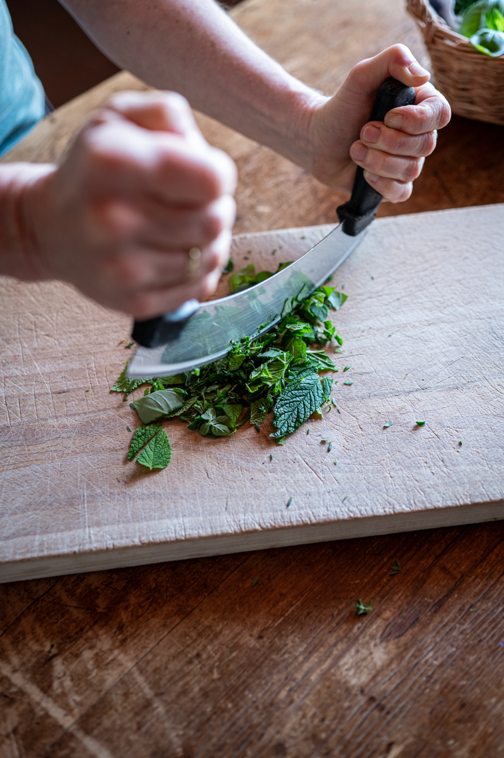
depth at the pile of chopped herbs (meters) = 0.484
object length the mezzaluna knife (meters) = 0.269
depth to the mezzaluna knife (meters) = 0.497
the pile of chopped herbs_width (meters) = 0.162
